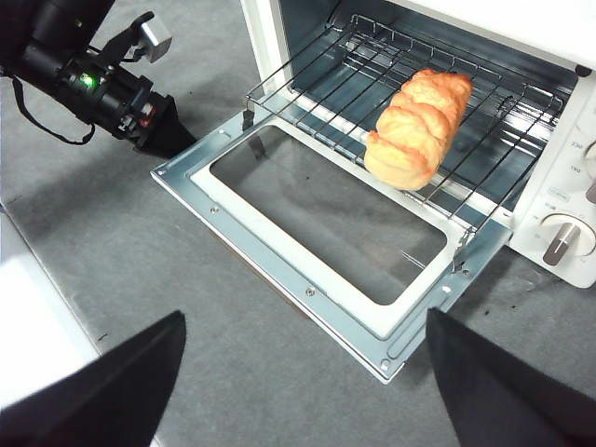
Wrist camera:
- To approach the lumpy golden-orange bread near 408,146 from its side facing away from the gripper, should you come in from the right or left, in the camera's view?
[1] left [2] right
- [2]
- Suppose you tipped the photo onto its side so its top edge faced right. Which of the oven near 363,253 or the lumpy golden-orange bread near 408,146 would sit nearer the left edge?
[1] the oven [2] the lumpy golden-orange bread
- [1]
